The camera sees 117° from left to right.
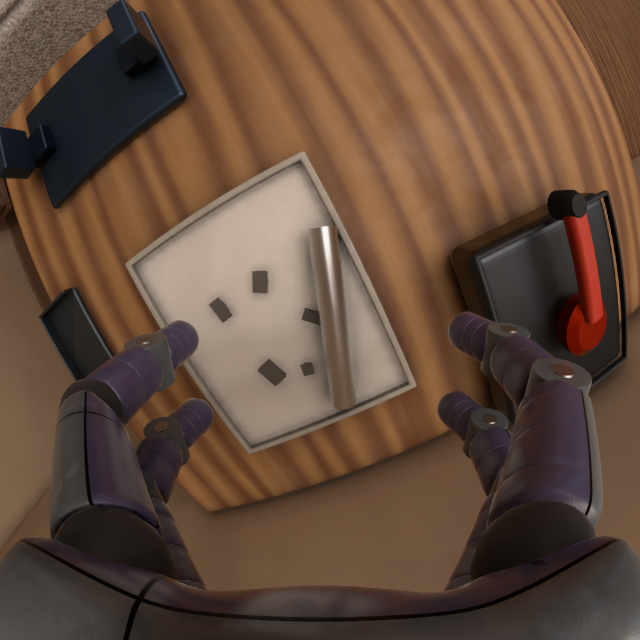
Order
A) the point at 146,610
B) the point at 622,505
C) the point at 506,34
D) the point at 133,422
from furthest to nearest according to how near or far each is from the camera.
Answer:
the point at 133,422 → the point at 506,34 → the point at 622,505 → the point at 146,610

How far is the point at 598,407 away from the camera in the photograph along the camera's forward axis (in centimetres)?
21.2

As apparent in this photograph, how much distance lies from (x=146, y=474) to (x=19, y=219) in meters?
0.361

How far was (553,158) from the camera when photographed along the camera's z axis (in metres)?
0.216

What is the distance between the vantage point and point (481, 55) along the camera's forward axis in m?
0.189

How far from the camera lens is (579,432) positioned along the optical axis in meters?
0.048

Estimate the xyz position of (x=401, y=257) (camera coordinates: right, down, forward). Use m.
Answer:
(0.067, -0.052, 0.250)

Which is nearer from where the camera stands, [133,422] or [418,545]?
[418,545]

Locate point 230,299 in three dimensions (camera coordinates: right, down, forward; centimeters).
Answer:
(-7.5, -1.7, 25.3)

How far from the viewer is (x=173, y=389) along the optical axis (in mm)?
290

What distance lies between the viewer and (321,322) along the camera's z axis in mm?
242

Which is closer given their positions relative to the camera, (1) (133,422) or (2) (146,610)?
(2) (146,610)

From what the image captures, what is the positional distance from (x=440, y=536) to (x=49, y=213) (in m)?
0.488

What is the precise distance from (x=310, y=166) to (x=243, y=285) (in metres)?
0.108

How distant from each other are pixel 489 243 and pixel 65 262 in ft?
1.296

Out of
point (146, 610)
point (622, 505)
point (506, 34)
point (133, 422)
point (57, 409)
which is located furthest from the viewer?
point (57, 409)

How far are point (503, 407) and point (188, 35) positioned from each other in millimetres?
461

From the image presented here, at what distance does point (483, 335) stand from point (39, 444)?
4.364 ft

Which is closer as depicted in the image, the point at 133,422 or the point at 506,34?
the point at 506,34

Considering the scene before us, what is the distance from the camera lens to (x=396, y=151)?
0.223 metres

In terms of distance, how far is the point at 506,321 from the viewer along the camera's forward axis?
0.214 meters

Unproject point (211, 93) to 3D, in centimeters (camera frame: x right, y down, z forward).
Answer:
(-9.2, -19.2, 20.7)

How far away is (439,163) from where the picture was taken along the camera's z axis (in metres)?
0.225
